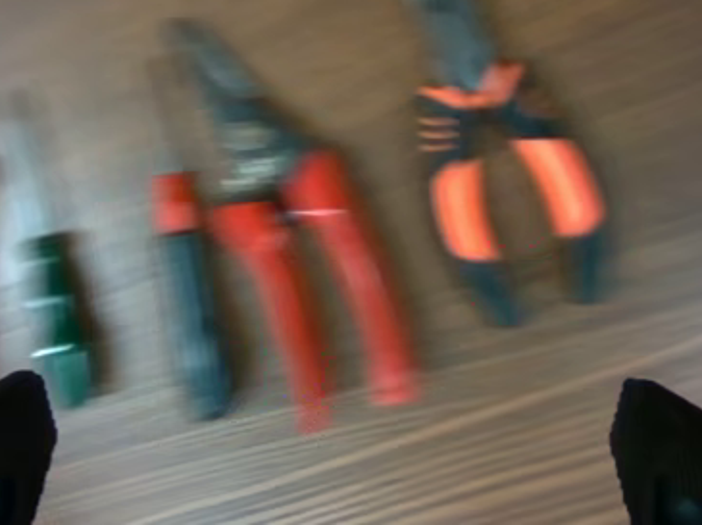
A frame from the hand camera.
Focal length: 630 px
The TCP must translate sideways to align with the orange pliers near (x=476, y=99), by 2.0 inches to the right.
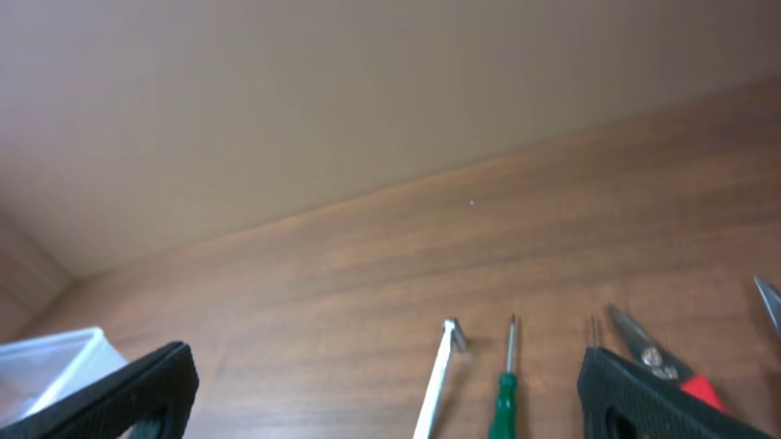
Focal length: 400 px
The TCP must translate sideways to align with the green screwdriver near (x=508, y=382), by 3.6 inches to the right.
